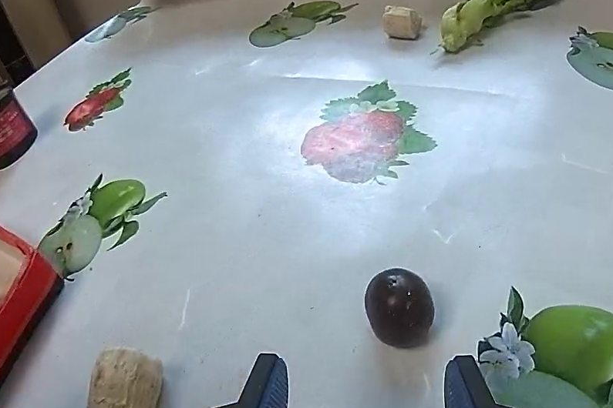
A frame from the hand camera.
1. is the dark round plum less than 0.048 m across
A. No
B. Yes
B
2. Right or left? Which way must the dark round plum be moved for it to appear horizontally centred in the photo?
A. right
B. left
B
